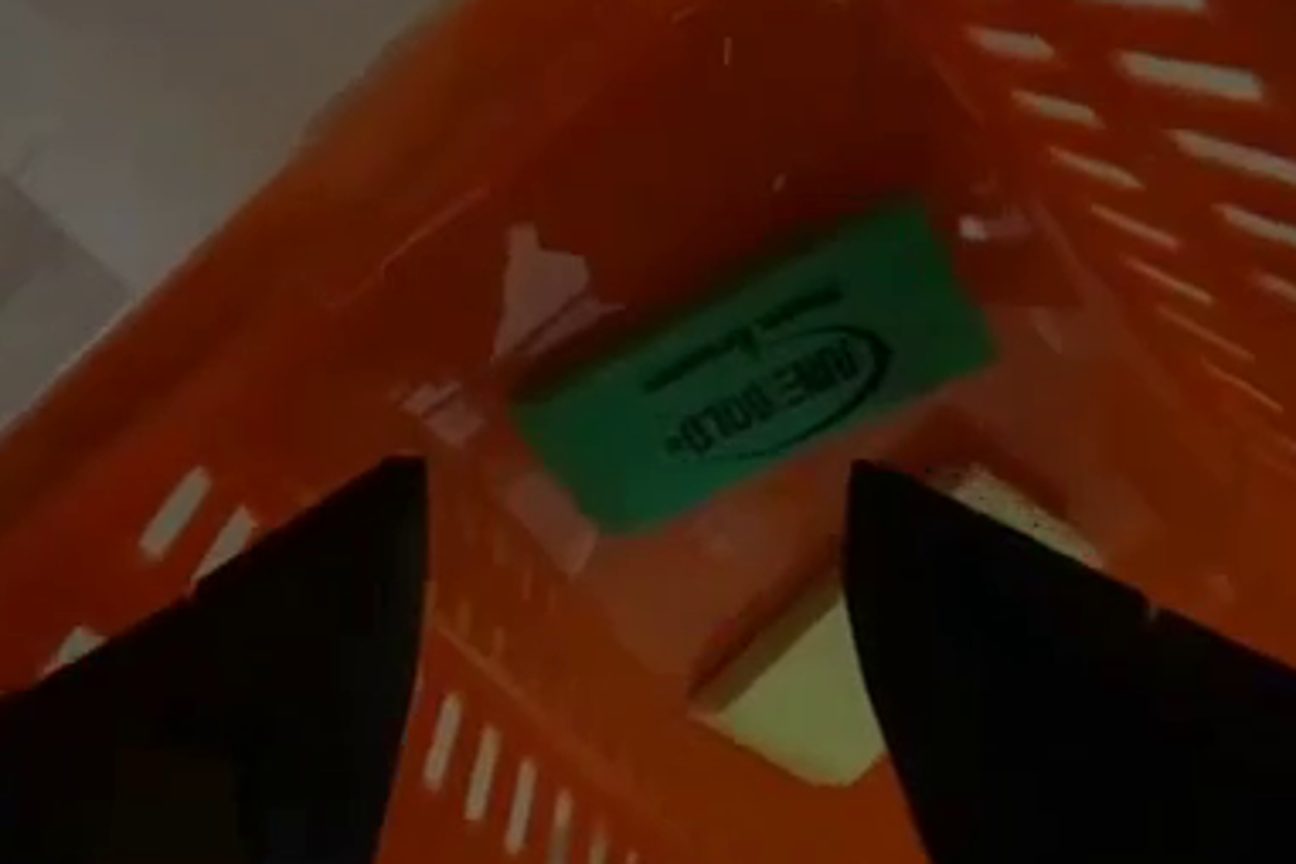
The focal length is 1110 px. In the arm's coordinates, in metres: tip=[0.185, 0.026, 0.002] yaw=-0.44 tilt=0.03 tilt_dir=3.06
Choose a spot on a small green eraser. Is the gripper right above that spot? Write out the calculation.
Small green eraser: pixel (841, 328)
Where the gripper would land: (647, 475)
Offset right in the image ≈ 0.019 m
Offset up in the image ≈ 0.018 m
Image right, in the arm's axes = (cos(yaw), sin(yaw)) = (cos(-0.44), sin(-0.44)) = (0.905, -0.426)
Image up, in the arm's axes = (-sin(yaw), cos(yaw)) = (0.426, 0.905)
Move = offset right × image right + offset up × image up = 0.019 × (0.905, -0.426) + 0.018 × (0.426, 0.905) = (0.025, 0.008) m
New position = tip + move = (0.185, 0.026) + (0.025, 0.008) = (0.210, 0.034) m
Length of the move = √(0.025² + 0.008²) = 0.026 m
Lined up (within 0.02 m)? 0.026 ≥ 0.02, so no
